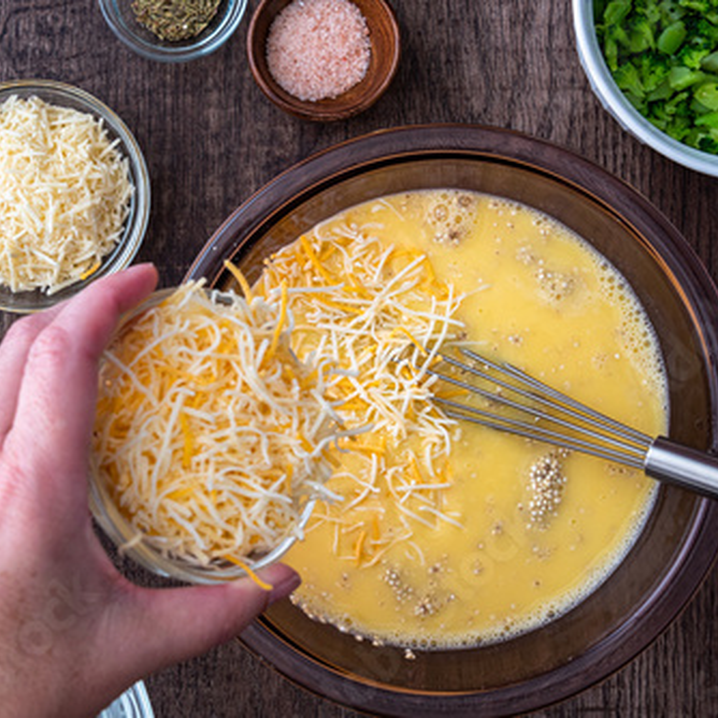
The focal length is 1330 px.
1. To grasp the small glass bowl at pixel (147, 547), what opening width is needed? Answer in centimeters.
The breadth of the small glass bowl at pixel (147, 547) is about 9.4 centimetres.
2. Find which of the whisk wire loop at pixel (540, 413) and the small glass bowl at pixel (147, 547) lies farther from the camera.
Out of the whisk wire loop at pixel (540, 413) and the small glass bowl at pixel (147, 547), the one further from the camera is the whisk wire loop.
3. How far apart, point to point, are the whisk wire loop at pixel (540, 413) and the small glass bowl at pixel (147, 547)? Answer in centimeters.
The direct distance between the whisk wire loop at pixel (540, 413) and the small glass bowl at pixel (147, 547) works out to 18.9 centimetres.
4. What would a ruler say the beaten egg mixture is, lengthwise? Answer in centimeters.
Taking its longest dimension, the beaten egg mixture measures about 19.8 centimetres.
